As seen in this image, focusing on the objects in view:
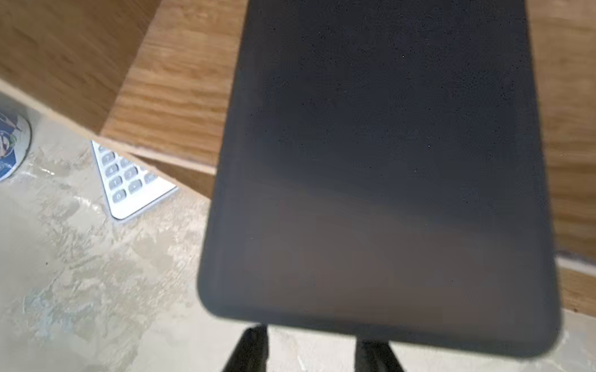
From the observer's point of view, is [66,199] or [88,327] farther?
[66,199]

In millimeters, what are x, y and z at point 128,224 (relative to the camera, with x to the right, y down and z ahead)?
(-137, 27, 321)

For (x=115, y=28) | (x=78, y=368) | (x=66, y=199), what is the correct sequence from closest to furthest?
(x=115, y=28) < (x=78, y=368) < (x=66, y=199)

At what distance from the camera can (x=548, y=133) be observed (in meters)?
0.099

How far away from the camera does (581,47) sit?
0.102 m

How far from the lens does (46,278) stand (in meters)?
0.325

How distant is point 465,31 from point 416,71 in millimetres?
17

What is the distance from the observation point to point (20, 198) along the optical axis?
1.152 feet

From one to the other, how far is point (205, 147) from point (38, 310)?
0.930ft

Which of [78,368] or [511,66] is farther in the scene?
[78,368]

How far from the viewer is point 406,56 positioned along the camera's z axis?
0.091 m

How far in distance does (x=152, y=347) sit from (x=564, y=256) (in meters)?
0.275

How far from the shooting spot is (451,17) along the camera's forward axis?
9.2 centimetres

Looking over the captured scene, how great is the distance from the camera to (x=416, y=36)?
9.2 cm

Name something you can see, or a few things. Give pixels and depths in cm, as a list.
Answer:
- black case (379, 94): 9.0 cm

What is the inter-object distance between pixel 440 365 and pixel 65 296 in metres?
0.281

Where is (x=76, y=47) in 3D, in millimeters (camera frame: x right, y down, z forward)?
(-66, -39, 112)

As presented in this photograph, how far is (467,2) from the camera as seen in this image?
0.305 feet
